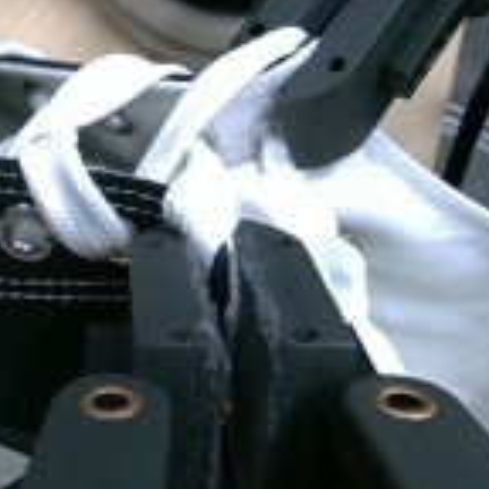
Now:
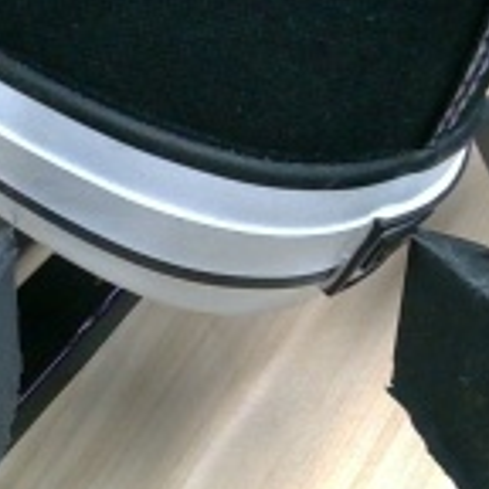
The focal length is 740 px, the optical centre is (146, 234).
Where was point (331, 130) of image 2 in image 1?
moved
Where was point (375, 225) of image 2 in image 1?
moved
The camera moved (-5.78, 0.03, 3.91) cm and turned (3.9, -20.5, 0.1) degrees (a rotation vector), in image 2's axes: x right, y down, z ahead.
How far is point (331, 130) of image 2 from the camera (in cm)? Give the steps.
Same point in image 1: it moved, so can't triangulate
Estimated depth ~ 10.3 cm
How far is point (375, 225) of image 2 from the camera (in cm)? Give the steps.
Same point in image 1: it moved, so can't triangulate
Estimated depth ~ 9.7 cm
